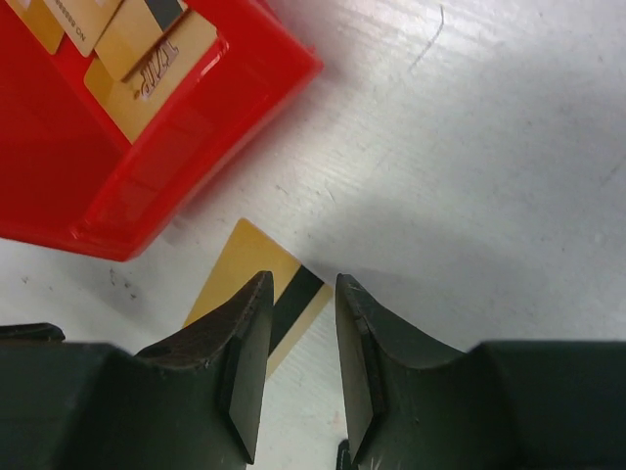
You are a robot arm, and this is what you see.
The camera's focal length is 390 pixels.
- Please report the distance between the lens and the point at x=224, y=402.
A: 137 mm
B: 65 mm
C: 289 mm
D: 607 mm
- B
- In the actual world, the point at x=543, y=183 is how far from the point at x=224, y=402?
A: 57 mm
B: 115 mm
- B
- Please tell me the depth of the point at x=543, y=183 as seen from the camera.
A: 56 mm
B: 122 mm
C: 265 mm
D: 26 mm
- B
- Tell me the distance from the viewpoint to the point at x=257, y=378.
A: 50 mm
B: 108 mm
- B
